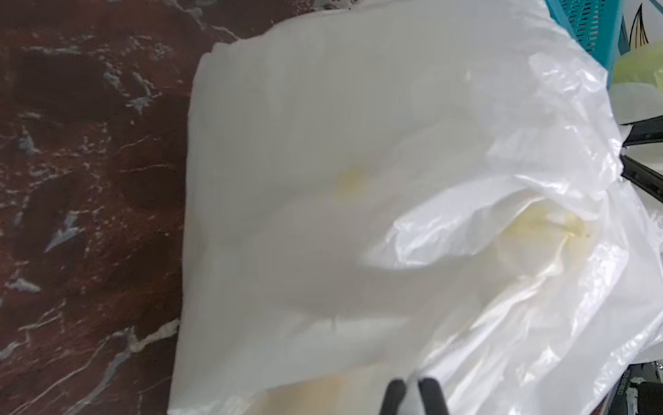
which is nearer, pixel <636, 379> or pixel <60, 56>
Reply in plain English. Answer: When pixel <636, 379> and pixel <60, 56> are compared by distance to the camera, the closer is pixel <60, 56>.
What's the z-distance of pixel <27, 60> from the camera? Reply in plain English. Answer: The camera sees pixel <27, 60> at a depth of 0.205 metres.
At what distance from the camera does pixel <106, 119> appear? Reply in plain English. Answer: Pixel <106, 119> is at a depth of 0.220 metres.
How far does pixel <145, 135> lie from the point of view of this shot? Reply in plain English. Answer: Looking through the camera, pixel <145, 135> is about 0.229 metres away.
